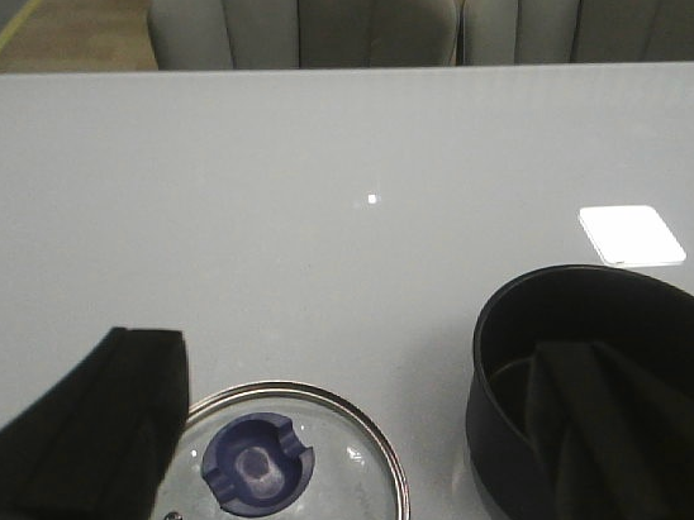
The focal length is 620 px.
Input: Which sits in front relative to the camera, point column 611, row 343 or point column 586, row 434?
Output: Point column 586, row 434
Input: Need the farther of point column 258, row 292 and point column 359, row 74 from the camera.
Output: Point column 359, row 74
Input: Estimate the camera's range to point column 646, row 168. I need it in inches.
Output: 26.3 in
Input: Camera-to-point column 194, row 482 range? I need it in inches.
Output: 15.7 in
Input: How far from the camera would you say point column 452, row 122 is? I need it in inches.
Output: 28.9 in
Input: Distance of point column 194, row 482 relative to point column 359, row 74? I need it in inches.
Output: 22.9 in
Input: Work out how far point column 611, row 343 is from point column 452, row 122. I need it in inches.
Output: 14.6 in
